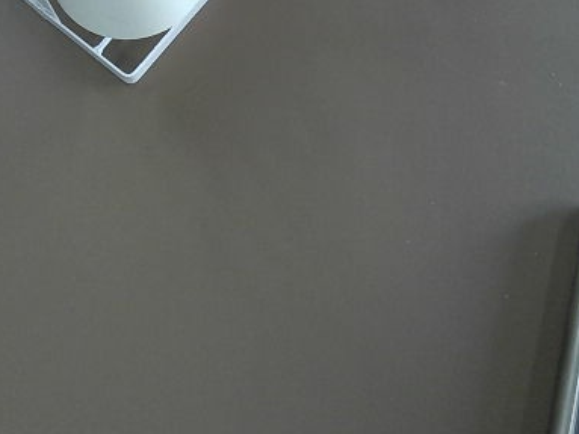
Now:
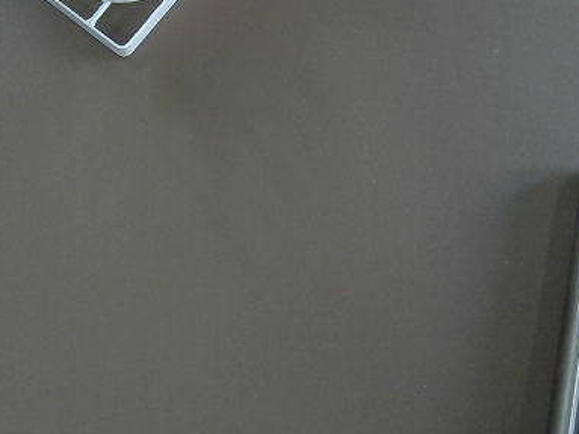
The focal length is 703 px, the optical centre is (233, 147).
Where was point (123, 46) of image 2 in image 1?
[129, 74]
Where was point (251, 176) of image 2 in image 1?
[253, 205]
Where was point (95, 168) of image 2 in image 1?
[100, 195]
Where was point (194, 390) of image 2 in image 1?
[192, 418]
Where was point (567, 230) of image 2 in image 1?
[568, 266]
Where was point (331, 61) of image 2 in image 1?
[336, 91]
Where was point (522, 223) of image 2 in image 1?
[523, 257]
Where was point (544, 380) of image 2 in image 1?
[541, 416]
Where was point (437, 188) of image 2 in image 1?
[439, 221]
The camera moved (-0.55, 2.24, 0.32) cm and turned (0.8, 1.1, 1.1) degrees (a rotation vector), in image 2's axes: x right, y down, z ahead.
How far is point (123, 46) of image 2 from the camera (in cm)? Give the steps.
Match in image 1: (129, 74)
Lens distortion: small
Without the rotation = (129, 74) rotated by (-0.8, -1.1, -1.1) degrees = (114, 86)
Disparity in y = 86 - 46 = 40 px
Pixels from centre = 86 - 147 = -61 px
Depth = (focal length * move down - pixels from centre * move ahead) / disparity = (703 * 2.24 - (-61) * 0.32) / 40 = (1574.72 - (-19.52)) / 40 = 1594.24 / 40 = 39.9 cm
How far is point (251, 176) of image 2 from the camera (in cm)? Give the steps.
Match in image 1: (253, 205)
Lens distortion: small
Without the rotation = (253, 205) rotated by (-0.8, -1.1, -1.1) degrees = (241, 215)
Disparity in y = 215 - 176 = 39 px
Pixels from centre = 215 - 147 = 68 px
Depth = (focal length * move down - pixels from centre * move ahead) / disparity = (703 * 2.24 - 68 * 0.32) / 39 = (1574.72 - 21.76) / 39 = 1552.96 / 39 = 39.8 cm
